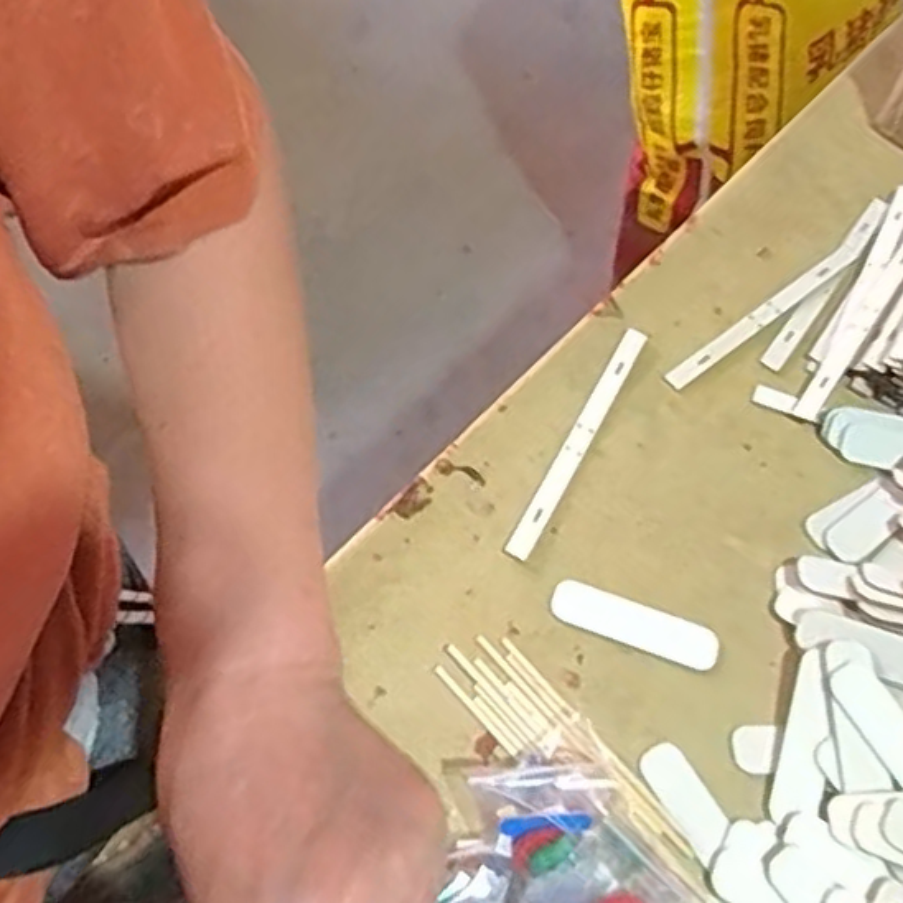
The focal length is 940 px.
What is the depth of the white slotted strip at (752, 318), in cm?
67.6
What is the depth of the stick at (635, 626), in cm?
57.2
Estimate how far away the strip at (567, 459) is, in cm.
62.8
